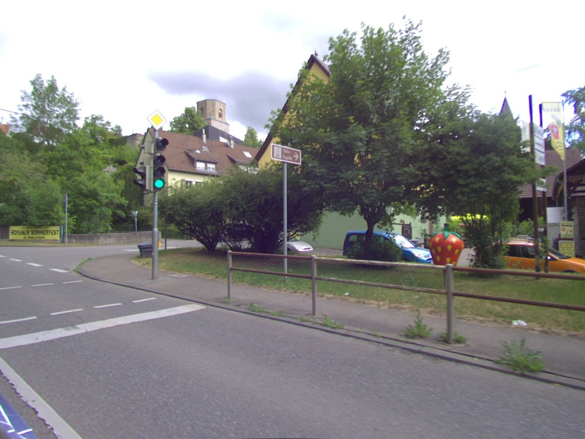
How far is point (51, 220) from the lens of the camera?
27484 mm

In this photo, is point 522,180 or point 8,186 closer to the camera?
point 522,180

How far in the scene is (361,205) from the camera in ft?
33.1

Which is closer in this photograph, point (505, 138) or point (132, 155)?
point (505, 138)

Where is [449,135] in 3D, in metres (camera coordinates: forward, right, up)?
(9.32, 3.96, 2.07)

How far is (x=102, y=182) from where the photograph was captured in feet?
110

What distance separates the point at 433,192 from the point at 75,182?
3383 centimetres

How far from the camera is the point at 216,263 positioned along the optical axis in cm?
1377

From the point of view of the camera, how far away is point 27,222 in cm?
2813

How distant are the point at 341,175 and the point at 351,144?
0.90 meters

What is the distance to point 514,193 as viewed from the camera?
8.88 m

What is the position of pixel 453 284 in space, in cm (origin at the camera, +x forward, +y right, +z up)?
(842, 368, -144)

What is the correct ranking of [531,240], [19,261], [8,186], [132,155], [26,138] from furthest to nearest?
[132,155] → [26,138] → [8,186] → [19,261] → [531,240]

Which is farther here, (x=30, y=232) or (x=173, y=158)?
(x=173, y=158)

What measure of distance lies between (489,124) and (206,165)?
4206 cm

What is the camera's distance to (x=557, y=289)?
736 cm

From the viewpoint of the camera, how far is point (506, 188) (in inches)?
335

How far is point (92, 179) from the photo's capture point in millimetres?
34385

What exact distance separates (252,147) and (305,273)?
6438 centimetres

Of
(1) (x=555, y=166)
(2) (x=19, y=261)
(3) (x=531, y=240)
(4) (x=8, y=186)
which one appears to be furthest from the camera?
(4) (x=8, y=186)

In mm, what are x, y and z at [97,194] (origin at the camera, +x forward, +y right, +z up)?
(31889, -17255, 2120)

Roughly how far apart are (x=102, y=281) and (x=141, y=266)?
121 inches

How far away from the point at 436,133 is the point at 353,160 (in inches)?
92.1
